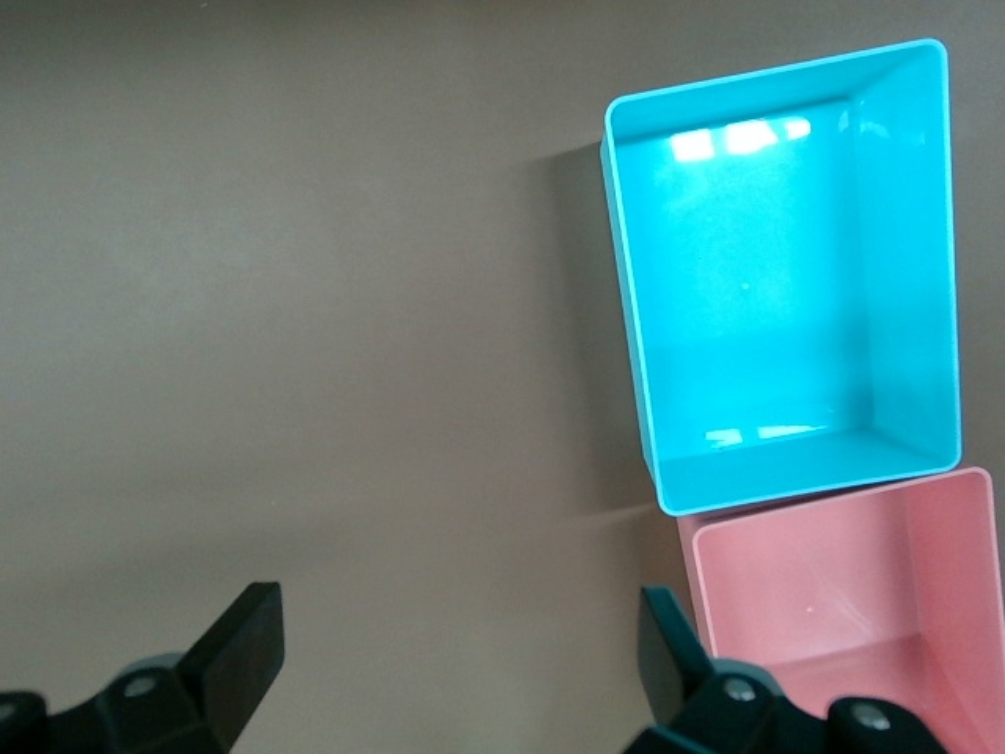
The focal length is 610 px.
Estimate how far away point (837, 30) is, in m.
0.508
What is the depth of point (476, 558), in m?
0.602
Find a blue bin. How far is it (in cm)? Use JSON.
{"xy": [779, 197], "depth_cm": 53.6}
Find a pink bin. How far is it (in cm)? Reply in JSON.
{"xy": [864, 592], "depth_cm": 60.6}
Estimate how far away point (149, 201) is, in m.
0.538
